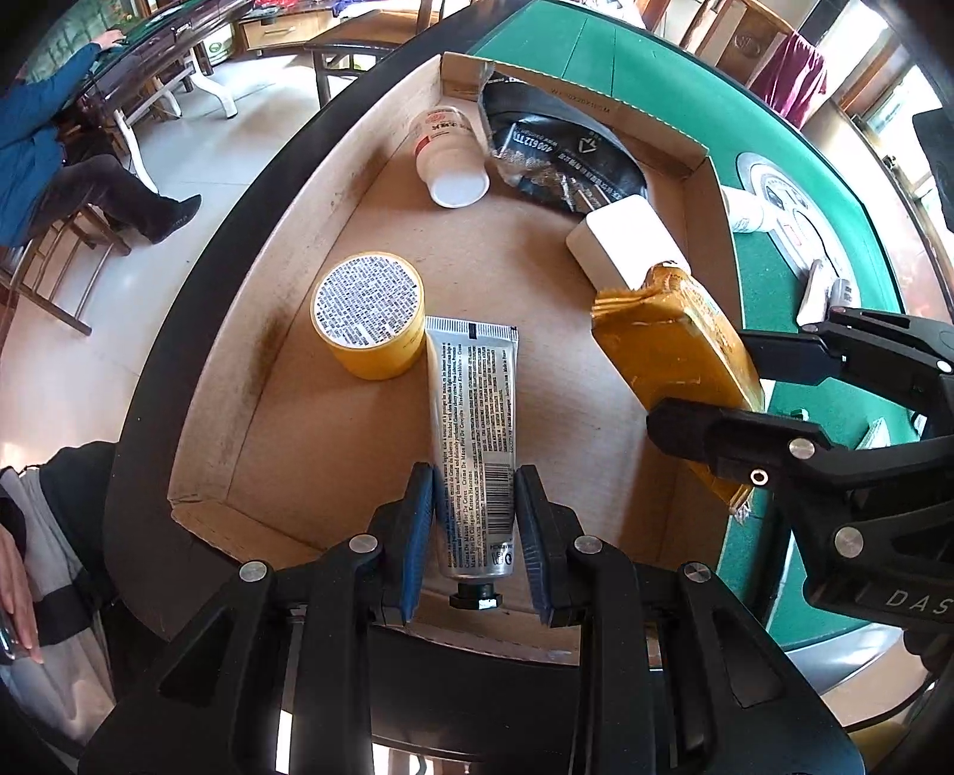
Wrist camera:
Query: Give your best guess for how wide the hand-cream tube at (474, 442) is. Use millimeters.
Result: ~28 mm
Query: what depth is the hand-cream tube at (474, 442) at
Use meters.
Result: ~0.122 m
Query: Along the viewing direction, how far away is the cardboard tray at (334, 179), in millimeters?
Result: ~143 mm
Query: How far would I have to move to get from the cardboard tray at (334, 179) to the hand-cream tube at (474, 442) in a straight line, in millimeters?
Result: ~137 mm
